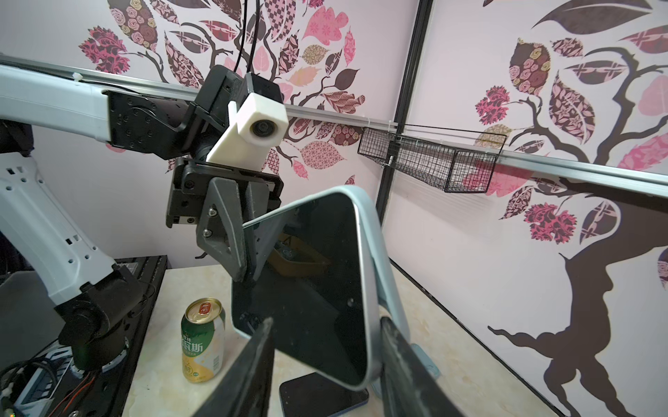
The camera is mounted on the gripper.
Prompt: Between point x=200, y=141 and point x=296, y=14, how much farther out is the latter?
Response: Roughly 36.0 cm.

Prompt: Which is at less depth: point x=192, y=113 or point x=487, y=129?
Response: The closer one is point x=192, y=113.

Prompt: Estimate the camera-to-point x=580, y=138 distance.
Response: The camera is 45.0 cm from point x=580, y=138.

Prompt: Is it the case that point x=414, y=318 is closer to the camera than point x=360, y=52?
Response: Yes.

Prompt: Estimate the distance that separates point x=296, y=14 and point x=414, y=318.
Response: ~82.6 cm

